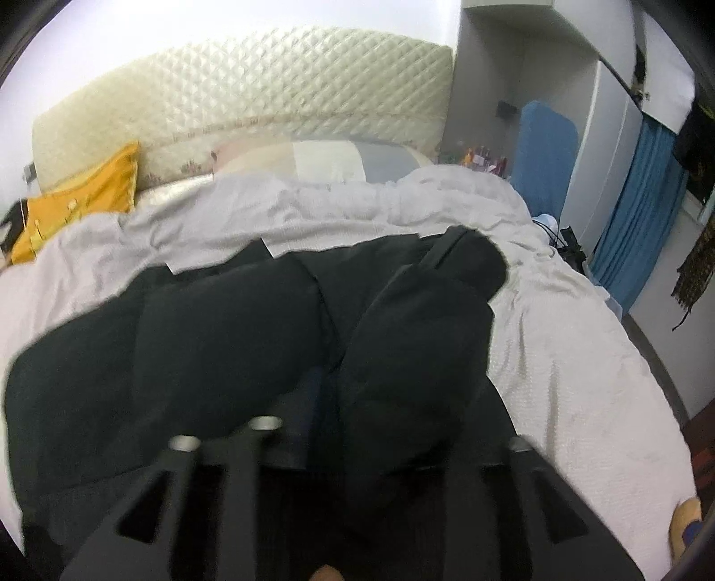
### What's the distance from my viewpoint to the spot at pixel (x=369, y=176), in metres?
0.643 m

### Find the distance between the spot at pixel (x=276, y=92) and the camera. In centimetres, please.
69.9 cm

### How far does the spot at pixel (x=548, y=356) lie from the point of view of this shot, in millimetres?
315 mm

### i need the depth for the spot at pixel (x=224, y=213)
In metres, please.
0.450 m

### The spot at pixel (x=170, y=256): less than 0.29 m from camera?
no

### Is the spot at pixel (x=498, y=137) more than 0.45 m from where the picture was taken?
yes

